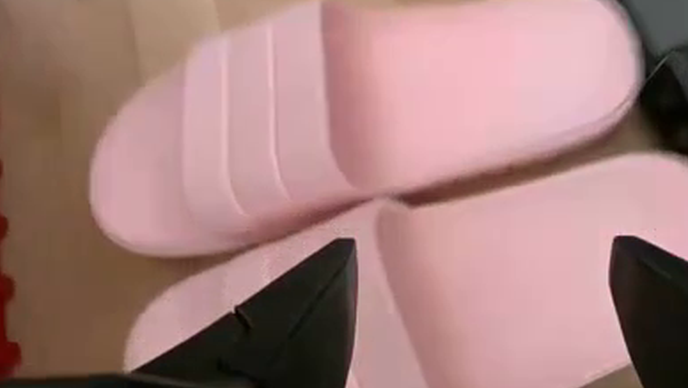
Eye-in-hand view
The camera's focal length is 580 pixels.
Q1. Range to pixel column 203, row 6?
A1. 31.9cm

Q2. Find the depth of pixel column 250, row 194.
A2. 24.0cm

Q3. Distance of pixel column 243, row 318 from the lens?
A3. 7.6cm

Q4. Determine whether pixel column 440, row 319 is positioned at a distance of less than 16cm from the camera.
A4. no

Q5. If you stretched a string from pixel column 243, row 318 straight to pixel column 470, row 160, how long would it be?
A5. 18.3cm

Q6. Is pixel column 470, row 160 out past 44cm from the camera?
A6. no

